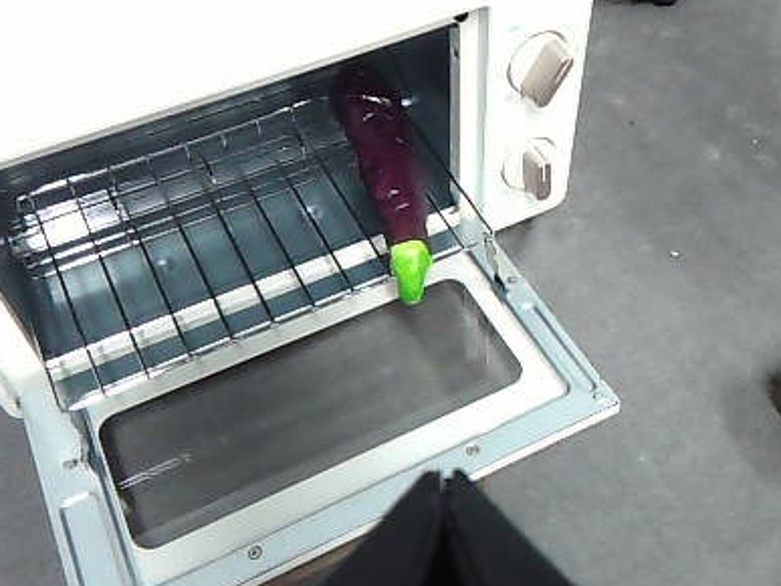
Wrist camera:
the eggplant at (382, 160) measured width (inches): 1.2
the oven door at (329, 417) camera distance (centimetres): 54.6
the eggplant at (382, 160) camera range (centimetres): 51.3
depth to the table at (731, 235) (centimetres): 62.7
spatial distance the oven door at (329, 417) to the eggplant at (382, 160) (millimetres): 155
